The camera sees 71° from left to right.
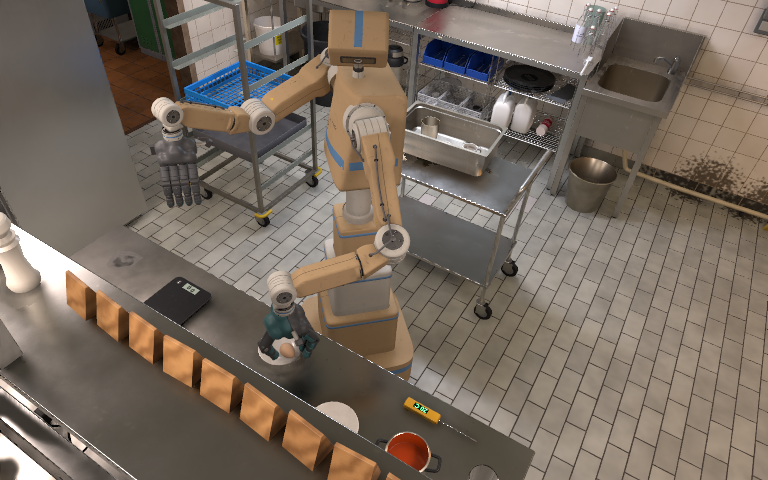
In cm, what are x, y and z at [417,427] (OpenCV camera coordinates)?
(9.5, 53.4, 153.8)

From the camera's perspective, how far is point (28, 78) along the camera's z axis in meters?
2.533

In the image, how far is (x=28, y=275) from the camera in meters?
1.016

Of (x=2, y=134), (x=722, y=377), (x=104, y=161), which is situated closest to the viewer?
(x=2, y=134)

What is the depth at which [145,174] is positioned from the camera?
3.836 m

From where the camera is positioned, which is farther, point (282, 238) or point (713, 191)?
point (713, 191)

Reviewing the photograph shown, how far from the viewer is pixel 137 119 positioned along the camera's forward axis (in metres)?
4.373

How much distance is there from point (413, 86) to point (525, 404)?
247.0cm

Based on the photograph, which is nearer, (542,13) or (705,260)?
(705,260)

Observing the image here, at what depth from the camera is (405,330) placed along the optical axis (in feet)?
8.780

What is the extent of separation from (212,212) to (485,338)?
193.8 centimetres

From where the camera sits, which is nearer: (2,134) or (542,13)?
(2,134)

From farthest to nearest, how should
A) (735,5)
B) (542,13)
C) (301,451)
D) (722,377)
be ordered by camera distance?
1. (542,13)
2. (735,5)
3. (722,377)
4. (301,451)

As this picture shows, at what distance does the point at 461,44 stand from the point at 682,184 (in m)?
1.972

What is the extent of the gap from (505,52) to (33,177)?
284.4 cm

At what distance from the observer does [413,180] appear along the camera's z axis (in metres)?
2.693

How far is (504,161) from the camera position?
284.8 cm

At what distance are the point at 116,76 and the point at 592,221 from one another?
13.955 ft

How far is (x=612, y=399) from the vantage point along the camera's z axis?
8.790ft

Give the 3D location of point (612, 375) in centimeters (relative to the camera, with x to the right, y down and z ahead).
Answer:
(117.7, 69.8, 278.5)

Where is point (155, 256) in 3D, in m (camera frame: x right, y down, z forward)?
(-0.839, 0.061, 1.984)

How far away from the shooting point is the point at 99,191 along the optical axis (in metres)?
3.115

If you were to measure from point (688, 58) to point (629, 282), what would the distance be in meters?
1.546
